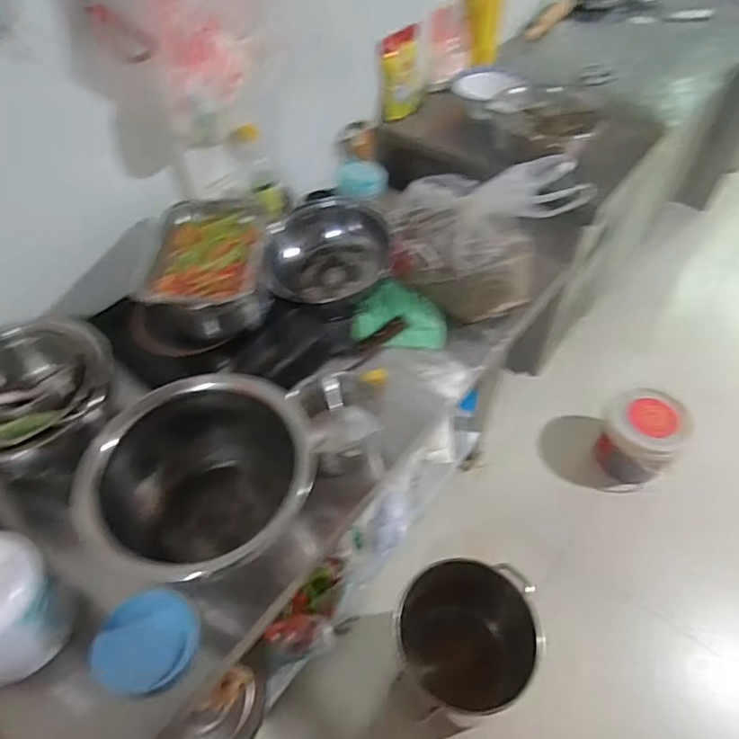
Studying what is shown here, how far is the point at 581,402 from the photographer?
195.2cm

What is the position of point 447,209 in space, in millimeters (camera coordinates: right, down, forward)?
(147, -304, 1042)

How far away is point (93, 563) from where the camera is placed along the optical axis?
71.7 centimetres

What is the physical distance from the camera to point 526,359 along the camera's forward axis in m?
1.545

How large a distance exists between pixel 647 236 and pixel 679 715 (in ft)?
4.718

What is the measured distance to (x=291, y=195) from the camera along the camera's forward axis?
1218mm

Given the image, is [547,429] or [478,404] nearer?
[478,404]

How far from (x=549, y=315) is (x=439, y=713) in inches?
40.63

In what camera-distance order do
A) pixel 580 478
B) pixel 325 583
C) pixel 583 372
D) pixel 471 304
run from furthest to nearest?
pixel 583 372 → pixel 580 478 → pixel 325 583 → pixel 471 304

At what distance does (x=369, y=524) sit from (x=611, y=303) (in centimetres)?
118.9

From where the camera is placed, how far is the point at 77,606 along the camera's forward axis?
708 millimetres

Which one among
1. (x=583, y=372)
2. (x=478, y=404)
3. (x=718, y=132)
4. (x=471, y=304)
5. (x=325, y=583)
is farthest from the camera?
(x=718, y=132)

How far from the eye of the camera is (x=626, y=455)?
1.637 m

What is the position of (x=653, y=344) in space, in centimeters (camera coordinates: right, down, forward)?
(100.6, -8.8, 195.4)

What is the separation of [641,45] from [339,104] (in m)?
1.226

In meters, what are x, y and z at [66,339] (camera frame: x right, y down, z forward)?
(-0.479, -0.048, 0.872)

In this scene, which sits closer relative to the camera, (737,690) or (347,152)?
(347,152)

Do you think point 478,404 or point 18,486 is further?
point 478,404

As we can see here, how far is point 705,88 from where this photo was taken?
1802mm

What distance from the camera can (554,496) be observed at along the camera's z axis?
1.753m

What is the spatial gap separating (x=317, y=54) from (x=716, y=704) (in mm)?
2114

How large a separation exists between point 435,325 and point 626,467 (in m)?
0.947

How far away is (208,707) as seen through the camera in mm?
1139
